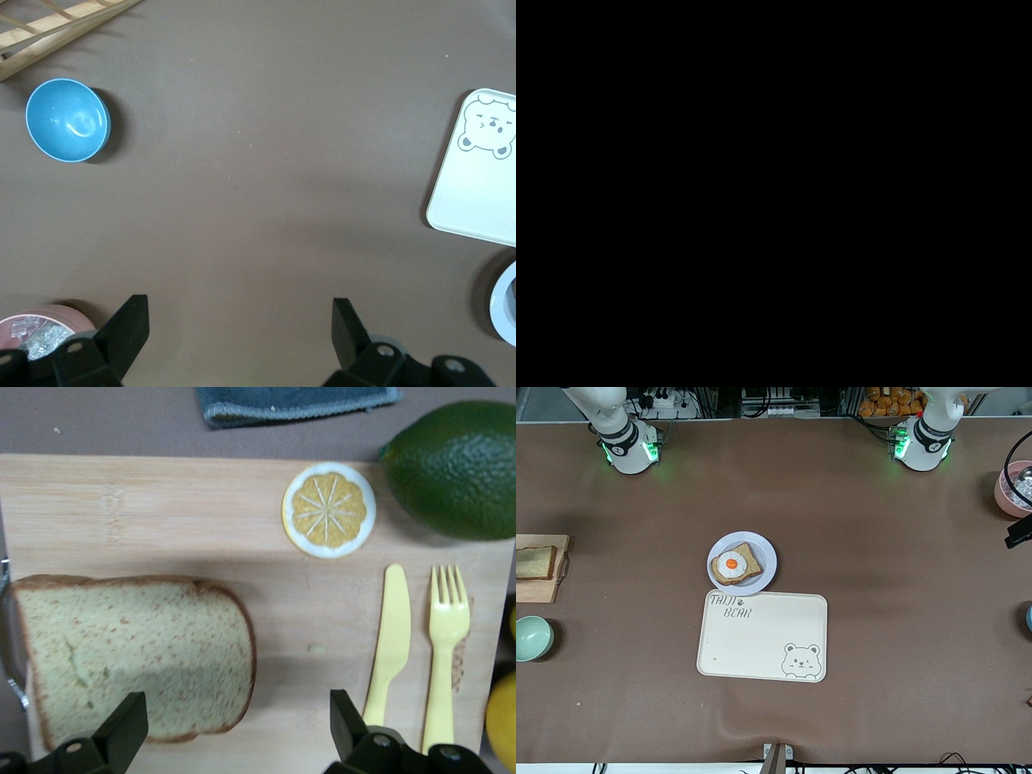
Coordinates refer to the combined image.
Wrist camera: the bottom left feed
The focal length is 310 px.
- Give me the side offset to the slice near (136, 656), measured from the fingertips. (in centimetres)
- From here, 6.6 cm left.
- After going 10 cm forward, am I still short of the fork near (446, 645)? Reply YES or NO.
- NO
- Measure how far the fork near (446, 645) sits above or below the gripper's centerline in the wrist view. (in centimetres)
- Estimate: 1.2 cm up.
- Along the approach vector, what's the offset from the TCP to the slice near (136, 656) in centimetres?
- 3.3 cm forward.
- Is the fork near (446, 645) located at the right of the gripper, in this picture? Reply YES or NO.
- YES
